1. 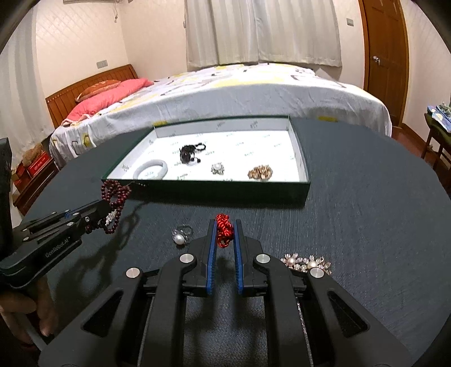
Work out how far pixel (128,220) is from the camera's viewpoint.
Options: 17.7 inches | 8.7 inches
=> 8.7 inches
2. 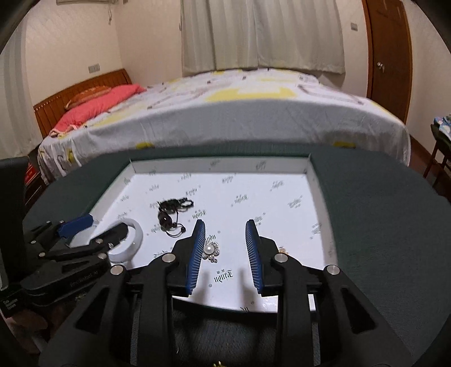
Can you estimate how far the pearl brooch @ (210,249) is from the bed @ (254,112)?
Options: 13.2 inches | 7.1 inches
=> 13.2 inches
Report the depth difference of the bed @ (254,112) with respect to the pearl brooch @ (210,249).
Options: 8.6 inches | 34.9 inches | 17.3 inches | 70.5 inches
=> 8.6 inches
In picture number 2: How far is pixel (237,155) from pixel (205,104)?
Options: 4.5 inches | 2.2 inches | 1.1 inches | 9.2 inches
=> 9.2 inches
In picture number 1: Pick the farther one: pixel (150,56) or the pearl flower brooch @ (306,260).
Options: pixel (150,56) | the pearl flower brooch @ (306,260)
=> pixel (150,56)
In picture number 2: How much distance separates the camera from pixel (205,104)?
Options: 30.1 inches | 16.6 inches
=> 16.6 inches
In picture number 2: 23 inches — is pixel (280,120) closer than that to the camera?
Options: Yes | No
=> Yes
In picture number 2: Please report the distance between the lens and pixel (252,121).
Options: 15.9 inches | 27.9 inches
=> 15.9 inches
